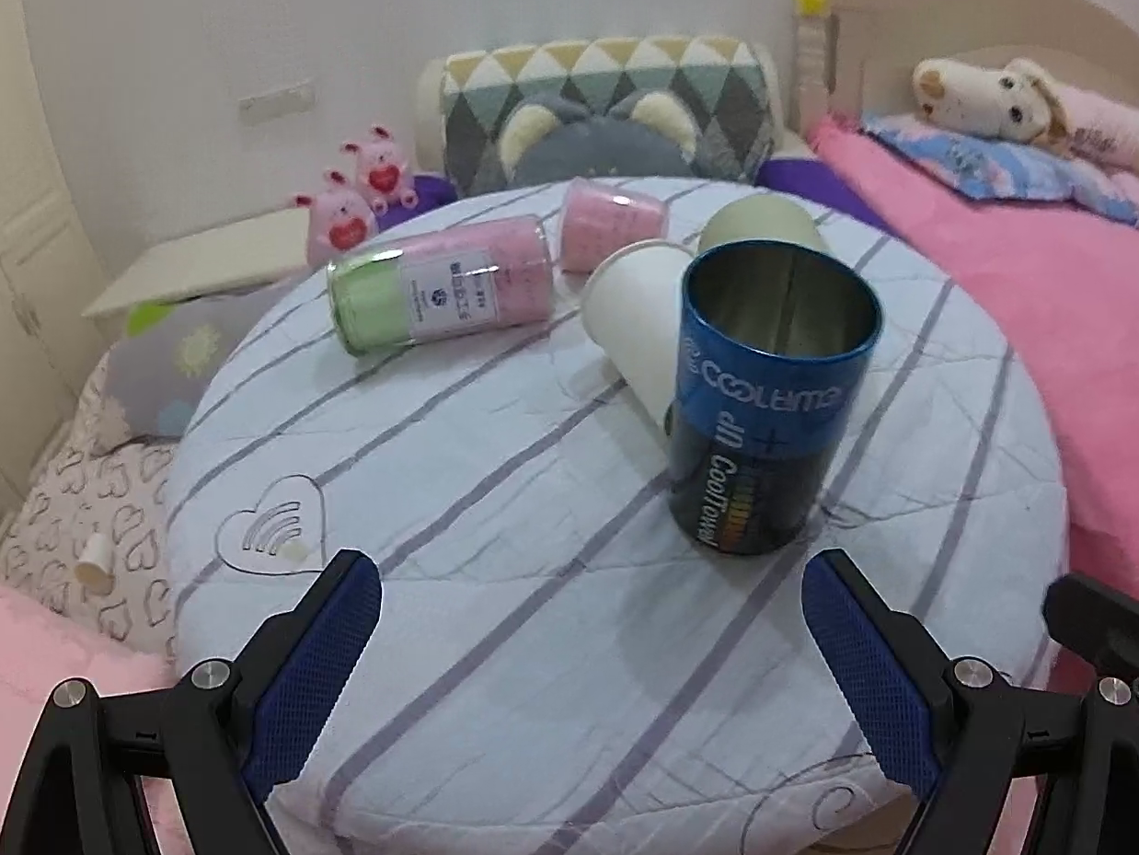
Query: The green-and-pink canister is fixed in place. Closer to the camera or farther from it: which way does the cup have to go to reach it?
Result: farther
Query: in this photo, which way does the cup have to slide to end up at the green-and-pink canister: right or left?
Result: left
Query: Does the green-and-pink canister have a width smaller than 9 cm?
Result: Yes
